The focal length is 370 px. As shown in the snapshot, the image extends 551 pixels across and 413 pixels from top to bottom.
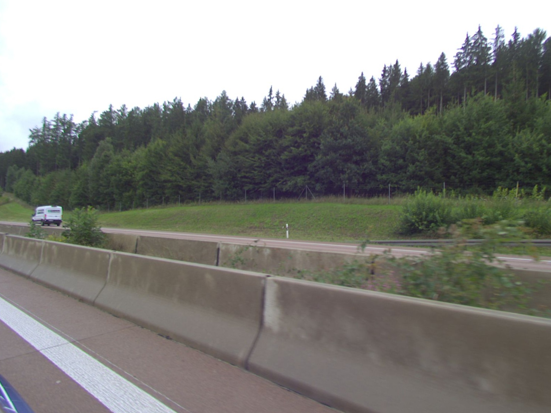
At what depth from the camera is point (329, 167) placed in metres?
39.2

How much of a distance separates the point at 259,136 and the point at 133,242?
4008 cm

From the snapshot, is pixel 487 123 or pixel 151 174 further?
pixel 151 174

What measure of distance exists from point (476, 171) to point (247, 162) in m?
26.7

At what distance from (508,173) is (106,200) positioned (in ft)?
242

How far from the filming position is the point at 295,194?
44.3 m

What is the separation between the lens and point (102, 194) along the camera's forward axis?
3179 inches

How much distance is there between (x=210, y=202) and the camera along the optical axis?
51873 millimetres

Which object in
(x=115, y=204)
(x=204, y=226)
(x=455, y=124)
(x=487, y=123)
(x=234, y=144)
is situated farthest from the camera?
(x=115, y=204)

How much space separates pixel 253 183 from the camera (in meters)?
49.9

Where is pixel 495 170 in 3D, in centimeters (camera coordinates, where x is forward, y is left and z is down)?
(3118, -1923, -307)

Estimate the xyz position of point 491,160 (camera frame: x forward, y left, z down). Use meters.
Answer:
(30.39, -18.36, -3.83)

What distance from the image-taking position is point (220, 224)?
40.9 m

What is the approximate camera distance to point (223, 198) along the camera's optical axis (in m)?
52.2

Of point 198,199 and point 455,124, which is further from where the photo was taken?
point 198,199

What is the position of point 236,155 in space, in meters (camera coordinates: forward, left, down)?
(52.90, 5.60, -7.20)

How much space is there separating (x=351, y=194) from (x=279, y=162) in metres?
10.0

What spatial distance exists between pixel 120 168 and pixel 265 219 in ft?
160

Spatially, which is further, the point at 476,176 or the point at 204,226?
the point at 204,226

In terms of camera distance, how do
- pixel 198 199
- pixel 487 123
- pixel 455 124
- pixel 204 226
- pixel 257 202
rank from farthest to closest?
pixel 198 199 > pixel 257 202 > pixel 204 226 > pixel 455 124 > pixel 487 123

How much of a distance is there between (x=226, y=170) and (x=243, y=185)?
123 inches

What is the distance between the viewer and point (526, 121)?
33.9 m

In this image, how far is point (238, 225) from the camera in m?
39.0
